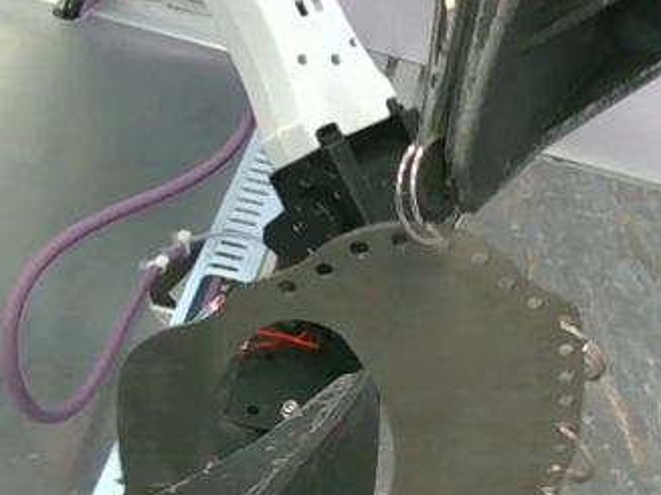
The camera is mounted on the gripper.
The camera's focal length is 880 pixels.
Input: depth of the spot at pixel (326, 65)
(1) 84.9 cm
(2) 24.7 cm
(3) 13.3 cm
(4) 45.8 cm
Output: 4
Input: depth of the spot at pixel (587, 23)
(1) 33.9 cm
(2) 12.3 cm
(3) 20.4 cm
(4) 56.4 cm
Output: 3
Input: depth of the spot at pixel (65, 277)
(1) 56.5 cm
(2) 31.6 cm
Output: 1
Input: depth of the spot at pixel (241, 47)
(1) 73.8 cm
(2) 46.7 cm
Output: 2
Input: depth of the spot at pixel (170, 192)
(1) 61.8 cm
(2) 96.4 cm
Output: 1
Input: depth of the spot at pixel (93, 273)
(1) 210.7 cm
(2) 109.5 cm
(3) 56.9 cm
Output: 3
